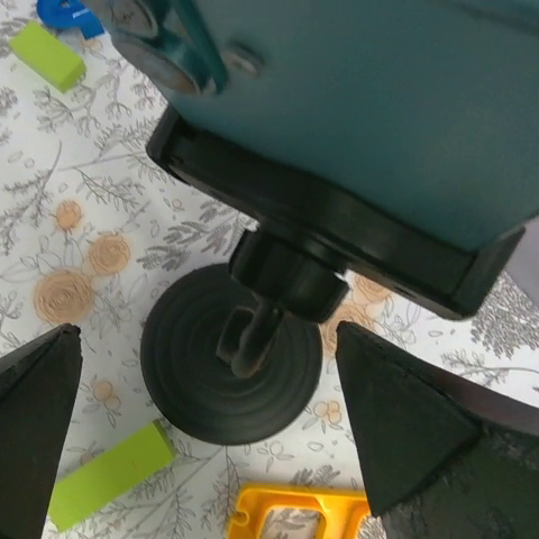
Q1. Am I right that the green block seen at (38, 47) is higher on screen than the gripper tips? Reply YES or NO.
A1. YES

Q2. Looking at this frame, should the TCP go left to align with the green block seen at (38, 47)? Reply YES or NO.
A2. YES

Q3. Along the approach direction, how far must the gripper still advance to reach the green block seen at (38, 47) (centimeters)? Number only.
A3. 25.9

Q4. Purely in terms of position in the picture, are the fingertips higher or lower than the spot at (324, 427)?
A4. higher

